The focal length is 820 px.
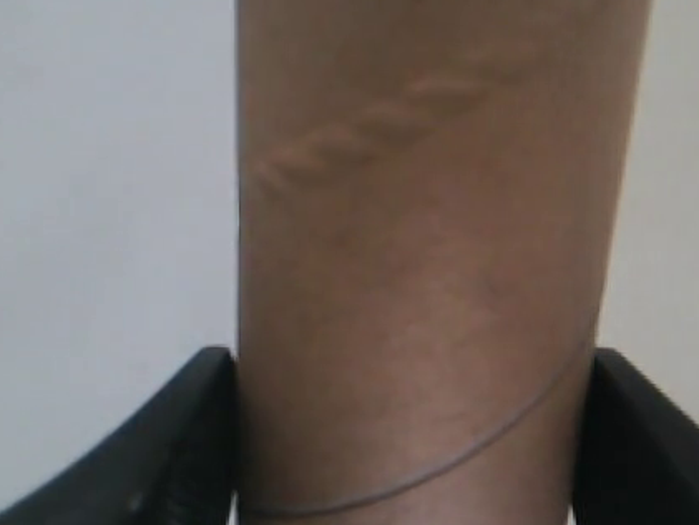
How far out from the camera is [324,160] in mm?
83

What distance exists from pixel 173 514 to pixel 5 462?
209mm

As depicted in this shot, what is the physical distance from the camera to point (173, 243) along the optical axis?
274mm

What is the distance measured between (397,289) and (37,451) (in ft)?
0.737

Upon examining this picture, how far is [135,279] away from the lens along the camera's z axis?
0.899 feet

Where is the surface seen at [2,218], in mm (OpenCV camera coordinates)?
(-106, -14, 262)

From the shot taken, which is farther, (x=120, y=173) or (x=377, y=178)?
(x=120, y=173)

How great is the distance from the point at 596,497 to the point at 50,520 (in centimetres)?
6.6

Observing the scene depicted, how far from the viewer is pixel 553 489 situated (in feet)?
0.350

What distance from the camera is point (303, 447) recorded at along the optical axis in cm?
10.0

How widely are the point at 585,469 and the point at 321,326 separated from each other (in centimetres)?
4.5

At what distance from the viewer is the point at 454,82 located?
0.077 meters

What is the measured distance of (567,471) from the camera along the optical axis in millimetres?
109

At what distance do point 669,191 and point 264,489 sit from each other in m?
0.253

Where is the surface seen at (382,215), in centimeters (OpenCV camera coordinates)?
(0.3, -0.5, 8.3)

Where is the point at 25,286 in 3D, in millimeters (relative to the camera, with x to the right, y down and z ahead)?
(-100, 7, 267)

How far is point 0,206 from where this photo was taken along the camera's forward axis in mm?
261

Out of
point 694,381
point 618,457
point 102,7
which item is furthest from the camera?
point 694,381

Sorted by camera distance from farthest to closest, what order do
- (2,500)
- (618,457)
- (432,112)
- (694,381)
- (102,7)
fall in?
1. (694,381)
2. (2,500)
3. (102,7)
4. (618,457)
5. (432,112)

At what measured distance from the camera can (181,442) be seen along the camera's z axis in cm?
9.4

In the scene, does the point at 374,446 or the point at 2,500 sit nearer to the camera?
the point at 374,446

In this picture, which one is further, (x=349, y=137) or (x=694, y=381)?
(x=694, y=381)
